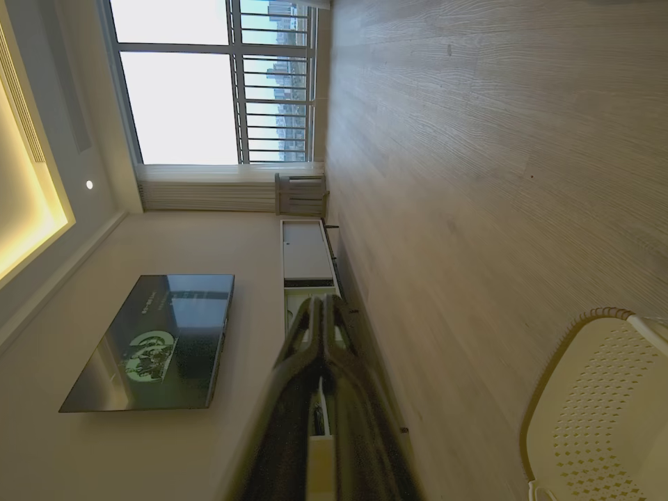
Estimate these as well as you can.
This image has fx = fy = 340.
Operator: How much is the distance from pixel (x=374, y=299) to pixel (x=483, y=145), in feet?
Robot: That's roughly 4.0 ft.
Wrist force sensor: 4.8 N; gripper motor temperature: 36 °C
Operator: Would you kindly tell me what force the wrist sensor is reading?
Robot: The wrist force sensor is reading 4.8 N.
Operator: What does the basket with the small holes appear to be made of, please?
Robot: Plastic, it seems
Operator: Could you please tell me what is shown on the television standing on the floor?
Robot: The television is mounted on the wall, showing a greenish round picture
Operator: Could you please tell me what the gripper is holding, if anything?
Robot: Nothing
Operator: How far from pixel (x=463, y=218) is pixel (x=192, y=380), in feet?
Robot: About 5.3 ft.
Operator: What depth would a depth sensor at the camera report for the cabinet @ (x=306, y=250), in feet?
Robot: Maybe 8.0 ft.
